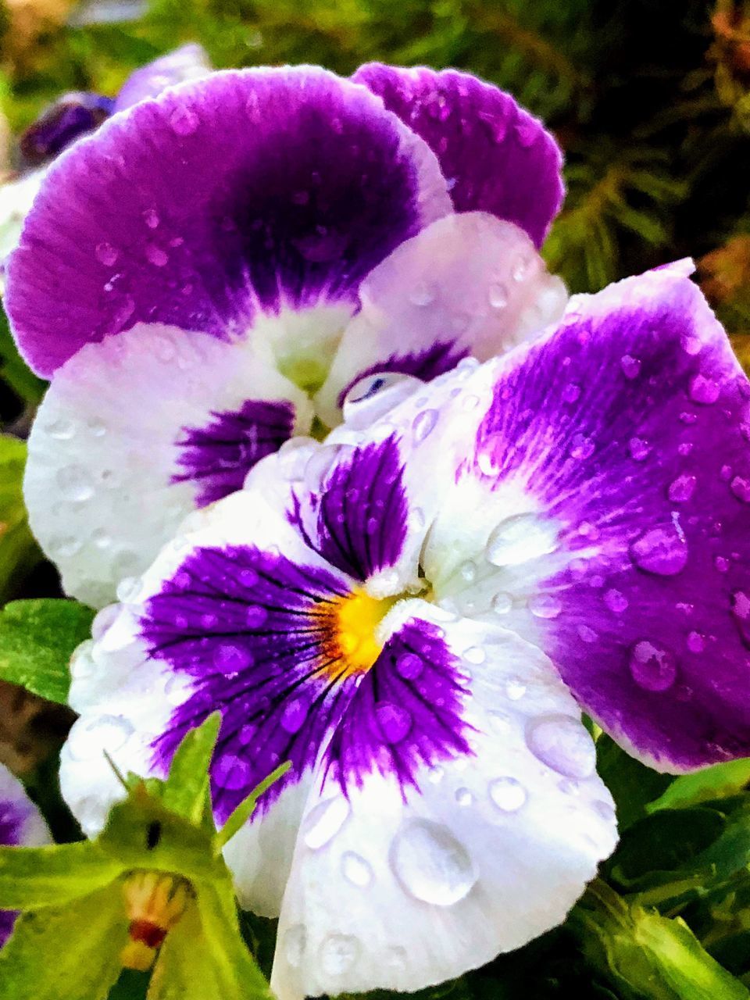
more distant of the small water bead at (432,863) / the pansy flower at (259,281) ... the pansy flower
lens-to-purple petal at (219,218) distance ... 106 millimeters
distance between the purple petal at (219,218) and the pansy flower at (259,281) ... 7 millimeters
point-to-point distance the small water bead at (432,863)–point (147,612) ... 27 millimeters
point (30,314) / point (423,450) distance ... 31 millimeters
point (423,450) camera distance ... 98 millimeters
